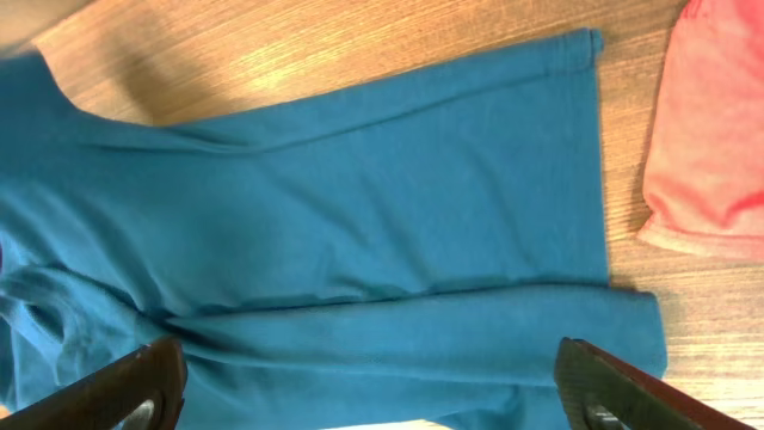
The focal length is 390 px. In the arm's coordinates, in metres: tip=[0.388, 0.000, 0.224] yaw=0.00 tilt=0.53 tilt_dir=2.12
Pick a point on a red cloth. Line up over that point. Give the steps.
Red cloth: at (704, 171)
Going straight down, the gripper lands at: (463, 260)
Error right in the picture ≈ 0.164 m
Error up in the picture ≈ 0.067 m
Picture right, in the arm's axes = (cos(yaw), sin(yaw)) = (cos(0.00), sin(0.00)) = (1.000, 0.000)
Picture up, in the arm's axes = (-sin(yaw), cos(yaw)) = (0.000, 1.000)
Move = error right * picture right + error up * picture up = 0.164 * (1.000, 0.000) + 0.067 * (0.000, 1.000) = (0.164, 0.067) m
New position = tip + move = (0.388, 0.000) + (0.164, 0.067) = (0.552, 0.067) m
Distance to move = sqrt(0.164^2 + 0.067^2) = 0.177 m
Lined up before the move (within 0.02 m)? 0.177 >= 0.02, so no
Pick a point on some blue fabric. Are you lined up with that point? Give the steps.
Blue fabric: at (349, 233)
Going straight down, the gripper lands at: (463, 260)
Error right in the picture ≈ -0.101 m
Error up in the picture ≈ 0.020 m
Picture right, in the arm's axes = (cos(yaw), sin(yaw)) = (cos(0.00), sin(0.00)) = (1.000, 0.000)
Picture up, in the arm's axes = (-sin(yaw), cos(yaw)) = (0.000, 1.000)
Move = error right * picture right + error up * picture up = -0.101 * (1.000, 0.000) + 0.020 * (0.000, 1.000) = (-0.101, 0.020) m
New position = tip + move = (0.388, 0.000) + (-0.101, 0.020) = (0.287, 0.020) m
Distance to move = sqrt((-0.101)^2 + 0.020^2) = 0.103 m
Lined up (within 0.02 m)? 0.103 >= 0.02, so no
